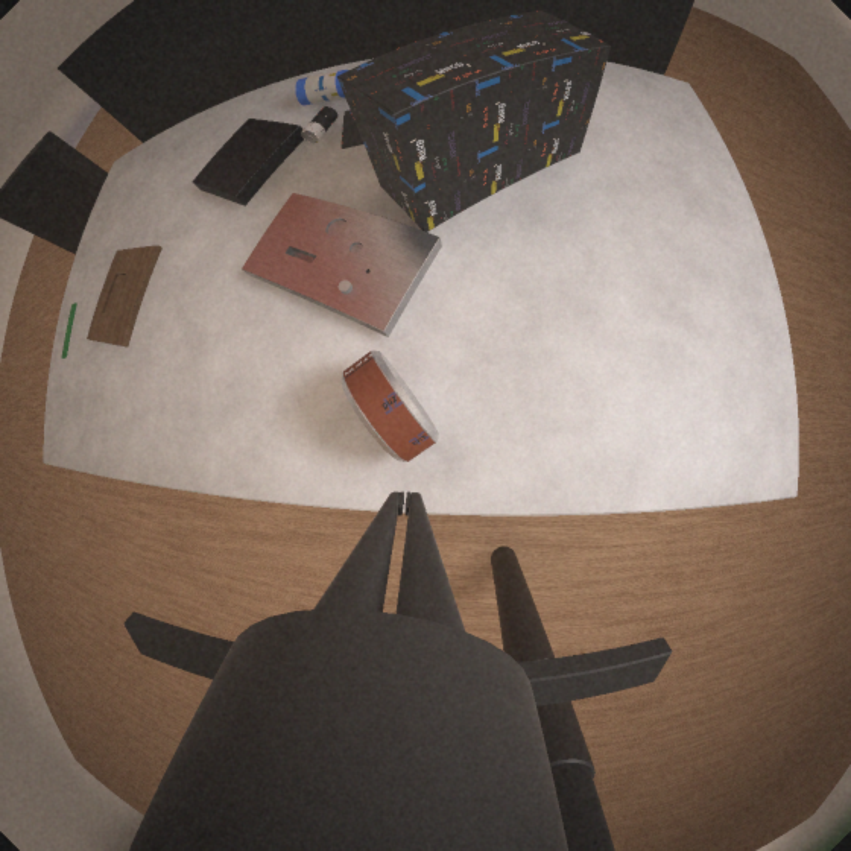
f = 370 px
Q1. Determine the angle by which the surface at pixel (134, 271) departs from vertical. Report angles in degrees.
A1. 90

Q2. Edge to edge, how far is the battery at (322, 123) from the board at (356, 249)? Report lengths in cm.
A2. 9.8

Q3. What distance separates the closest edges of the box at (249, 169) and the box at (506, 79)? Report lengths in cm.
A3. 15.6

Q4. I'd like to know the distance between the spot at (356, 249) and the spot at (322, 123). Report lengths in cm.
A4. 21.7

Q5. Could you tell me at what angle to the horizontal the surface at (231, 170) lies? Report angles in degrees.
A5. 0

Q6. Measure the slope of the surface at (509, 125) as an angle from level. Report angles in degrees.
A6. 90

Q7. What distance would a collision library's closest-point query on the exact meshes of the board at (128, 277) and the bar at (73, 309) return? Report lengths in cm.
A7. 8.9

